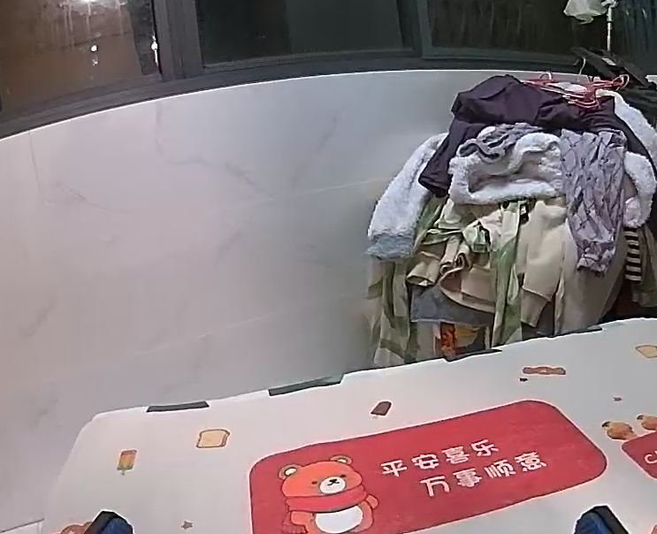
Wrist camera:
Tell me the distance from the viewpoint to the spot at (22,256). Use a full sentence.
Seen from the camera, the spot at (22,256) lies at a depth of 44.9 inches.
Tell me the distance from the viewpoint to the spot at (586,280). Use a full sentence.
Seen from the camera, the spot at (586,280) lies at a depth of 39.6 inches.
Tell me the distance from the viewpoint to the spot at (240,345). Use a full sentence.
Seen from the camera, the spot at (240,345) lies at a depth of 55.2 inches.
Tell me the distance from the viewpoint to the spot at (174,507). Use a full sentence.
Seen from the camera, the spot at (174,507) lies at a depth of 20.8 inches.
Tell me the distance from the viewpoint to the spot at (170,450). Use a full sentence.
Seen from the camera, the spot at (170,450) lies at a depth of 25.3 inches.
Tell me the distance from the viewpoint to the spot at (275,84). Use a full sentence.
Seen from the camera, the spot at (275,84) lies at a depth of 51.9 inches.
